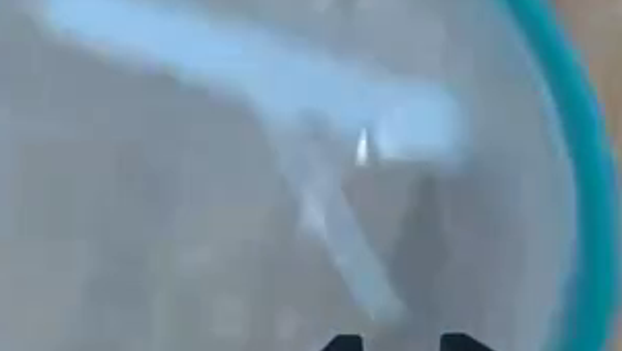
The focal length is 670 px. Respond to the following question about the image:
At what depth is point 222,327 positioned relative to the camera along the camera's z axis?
0.619 feet

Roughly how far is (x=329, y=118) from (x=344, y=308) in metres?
0.06

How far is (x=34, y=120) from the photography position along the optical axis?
0.676ft

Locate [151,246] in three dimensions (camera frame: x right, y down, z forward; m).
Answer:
(-0.046, 0.021, 0.195)

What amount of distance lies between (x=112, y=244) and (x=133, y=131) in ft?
0.11

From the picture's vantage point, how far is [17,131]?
0.21 m

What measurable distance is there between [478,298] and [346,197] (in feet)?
0.15

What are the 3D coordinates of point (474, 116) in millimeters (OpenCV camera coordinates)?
(47, -17, 192)

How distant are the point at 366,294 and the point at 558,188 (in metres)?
0.06

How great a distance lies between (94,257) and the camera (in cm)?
19.7

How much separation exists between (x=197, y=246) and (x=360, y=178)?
5.1cm

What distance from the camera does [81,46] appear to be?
208 millimetres

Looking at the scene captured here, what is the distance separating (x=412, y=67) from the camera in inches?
7.76

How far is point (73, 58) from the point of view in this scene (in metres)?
0.21

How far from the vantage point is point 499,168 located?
0.19 metres

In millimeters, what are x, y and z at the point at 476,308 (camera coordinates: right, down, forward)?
(46, 37, 182)

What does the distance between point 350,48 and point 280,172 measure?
0.04 meters

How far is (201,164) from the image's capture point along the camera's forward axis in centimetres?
19.7
